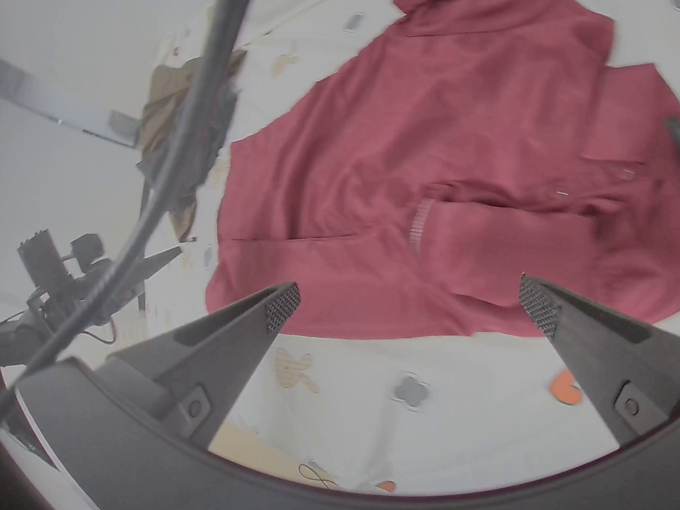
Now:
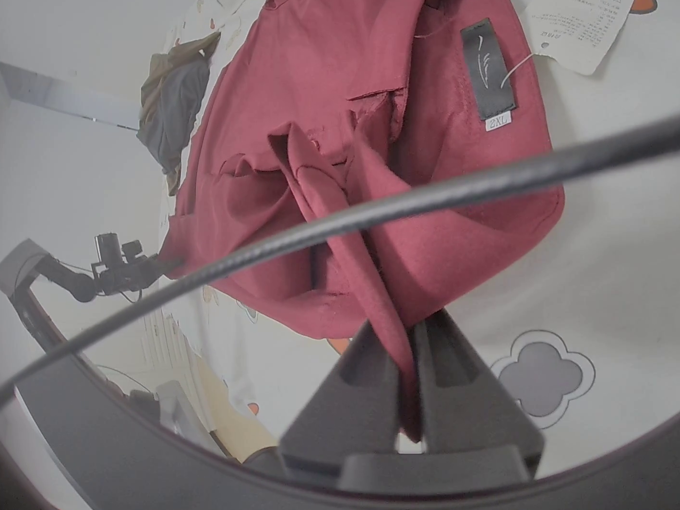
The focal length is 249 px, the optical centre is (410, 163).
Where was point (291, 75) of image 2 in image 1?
[489, 164]
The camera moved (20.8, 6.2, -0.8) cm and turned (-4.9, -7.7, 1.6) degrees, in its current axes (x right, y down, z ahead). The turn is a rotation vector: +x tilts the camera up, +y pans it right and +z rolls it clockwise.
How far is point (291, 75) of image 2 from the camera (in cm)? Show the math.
In image 1: (489, 164)
Lens distortion: too large to triangulate
Depth by eye: about 21.0 cm
